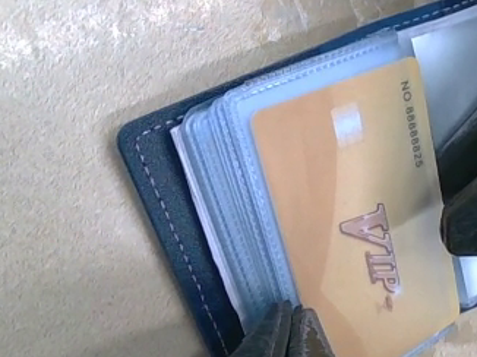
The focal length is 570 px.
Operator: Suppose the robot wants the gold credit card at <344, 149> dead centre in its view. Should it rotate the camera left or right? Answer in JSON.
Robot: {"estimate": "right"}
Operator: If the right half of the photo were blacked out, could you still see the part of the card holder at <145, 142>? Answer in JSON.
Robot: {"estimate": "yes"}
